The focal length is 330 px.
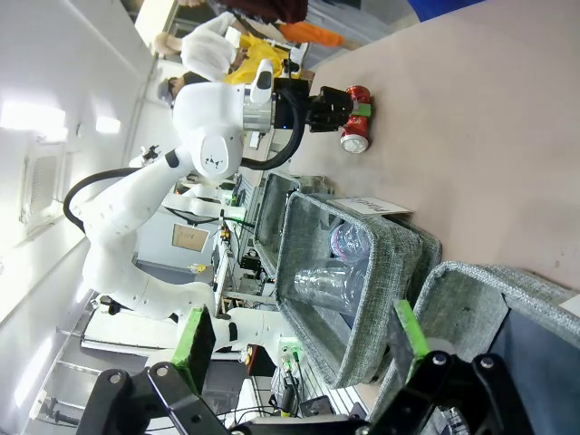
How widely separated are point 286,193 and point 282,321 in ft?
1.282

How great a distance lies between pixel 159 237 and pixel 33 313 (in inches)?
121.84

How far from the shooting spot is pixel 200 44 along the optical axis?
204.4 centimetres

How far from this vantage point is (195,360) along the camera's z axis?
119 millimetres

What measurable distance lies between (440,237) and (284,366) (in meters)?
0.776

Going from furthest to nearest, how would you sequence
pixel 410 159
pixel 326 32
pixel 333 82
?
pixel 326 32 > pixel 333 82 > pixel 410 159

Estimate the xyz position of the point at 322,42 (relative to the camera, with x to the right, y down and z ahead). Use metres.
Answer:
(0.227, -1.337, 2.166)

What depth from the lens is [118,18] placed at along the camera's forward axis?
2.970 metres

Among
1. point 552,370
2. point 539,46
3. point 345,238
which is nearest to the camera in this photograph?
point 552,370

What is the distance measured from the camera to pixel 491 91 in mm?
314

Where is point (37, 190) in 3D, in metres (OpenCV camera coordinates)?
(-2.178, -0.287, 2.234)

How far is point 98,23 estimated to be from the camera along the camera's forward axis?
8.313 ft

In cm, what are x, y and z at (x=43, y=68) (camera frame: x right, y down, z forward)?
(-195.8, -122.9, 186.2)

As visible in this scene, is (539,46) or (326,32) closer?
(539,46)

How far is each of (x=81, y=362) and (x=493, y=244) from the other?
3960mm

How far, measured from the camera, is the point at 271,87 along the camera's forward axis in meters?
0.515

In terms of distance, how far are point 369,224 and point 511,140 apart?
7.28 inches

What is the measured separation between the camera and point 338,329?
1.750 feet

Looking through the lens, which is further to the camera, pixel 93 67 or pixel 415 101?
pixel 93 67

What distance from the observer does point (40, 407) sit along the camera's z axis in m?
0.457

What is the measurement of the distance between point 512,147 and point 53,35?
300.3cm

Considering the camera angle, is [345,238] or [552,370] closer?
[552,370]

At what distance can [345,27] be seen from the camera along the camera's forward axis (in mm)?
1755
